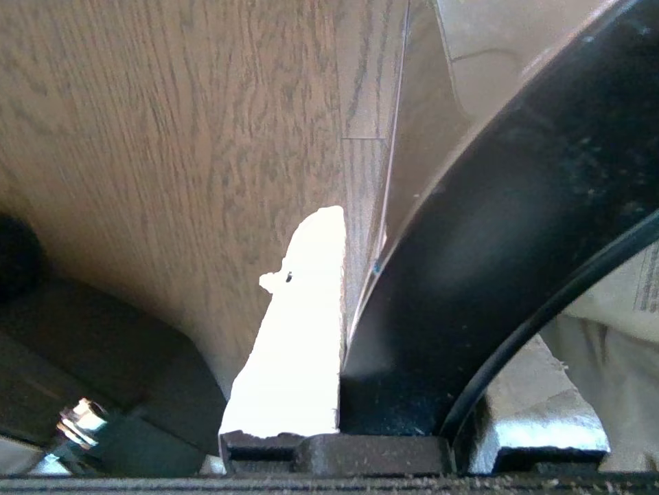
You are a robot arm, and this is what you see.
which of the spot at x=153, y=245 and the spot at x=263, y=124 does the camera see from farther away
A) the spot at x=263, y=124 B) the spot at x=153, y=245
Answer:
B) the spot at x=153, y=245
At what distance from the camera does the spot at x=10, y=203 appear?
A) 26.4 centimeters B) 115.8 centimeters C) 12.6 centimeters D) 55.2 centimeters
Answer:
D) 55.2 centimeters
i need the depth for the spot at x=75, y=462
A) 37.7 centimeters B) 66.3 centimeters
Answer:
A) 37.7 centimeters
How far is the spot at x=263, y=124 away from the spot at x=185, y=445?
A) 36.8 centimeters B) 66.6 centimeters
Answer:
A) 36.8 centimeters
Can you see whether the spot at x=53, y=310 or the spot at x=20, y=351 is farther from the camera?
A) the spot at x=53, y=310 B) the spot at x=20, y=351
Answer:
A) the spot at x=53, y=310
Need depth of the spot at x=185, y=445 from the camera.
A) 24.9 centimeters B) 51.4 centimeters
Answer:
B) 51.4 centimeters
